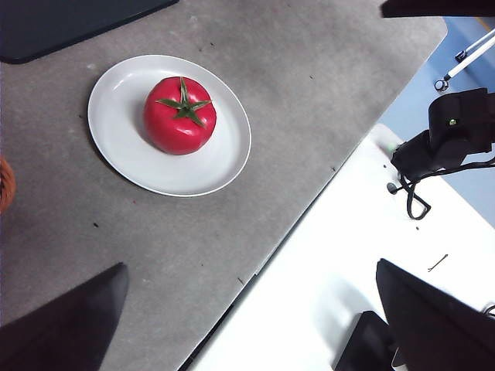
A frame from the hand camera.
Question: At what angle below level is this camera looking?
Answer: roughly 56 degrees

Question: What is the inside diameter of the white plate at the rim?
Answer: roughly 17.6 cm

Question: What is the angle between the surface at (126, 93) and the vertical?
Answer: roughly 83 degrees

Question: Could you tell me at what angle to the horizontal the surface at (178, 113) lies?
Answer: roughly 27 degrees

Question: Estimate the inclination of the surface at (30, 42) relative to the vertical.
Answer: roughly 89 degrees

